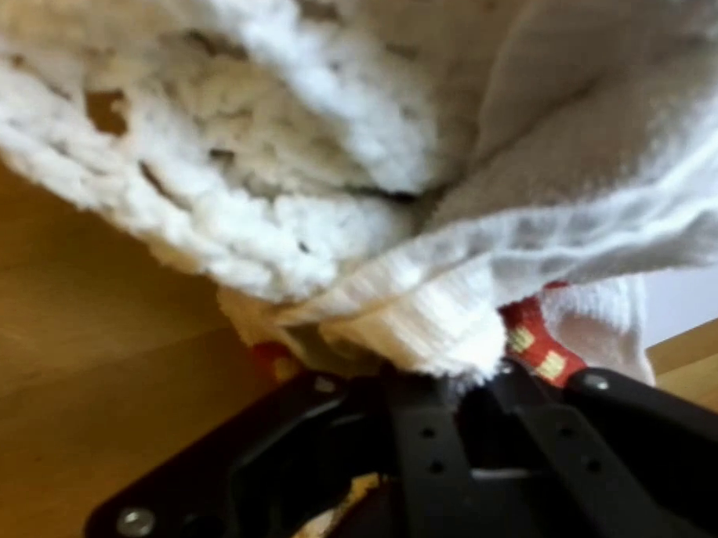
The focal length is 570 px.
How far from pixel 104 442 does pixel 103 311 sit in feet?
0.178

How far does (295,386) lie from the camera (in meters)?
0.118

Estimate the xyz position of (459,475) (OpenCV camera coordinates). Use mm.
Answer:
(15, 31, 88)

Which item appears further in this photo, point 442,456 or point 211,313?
point 211,313

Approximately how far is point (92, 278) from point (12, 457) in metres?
0.071

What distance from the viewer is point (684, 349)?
0.273 metres

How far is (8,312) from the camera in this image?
137 millimetres

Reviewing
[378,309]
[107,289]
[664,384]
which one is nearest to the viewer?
[378,309]

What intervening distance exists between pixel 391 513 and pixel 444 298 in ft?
0.152

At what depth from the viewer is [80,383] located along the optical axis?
0.159m

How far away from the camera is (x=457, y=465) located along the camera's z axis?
0.090m

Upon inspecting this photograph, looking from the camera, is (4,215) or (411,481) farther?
(4,215)

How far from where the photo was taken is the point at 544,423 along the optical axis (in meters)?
0.102

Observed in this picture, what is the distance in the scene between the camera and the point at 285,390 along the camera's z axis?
117mm

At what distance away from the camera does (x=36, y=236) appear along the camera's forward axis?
0.420 feet

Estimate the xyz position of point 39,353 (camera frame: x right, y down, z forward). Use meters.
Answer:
(-0.085, 0.023, 0.147)
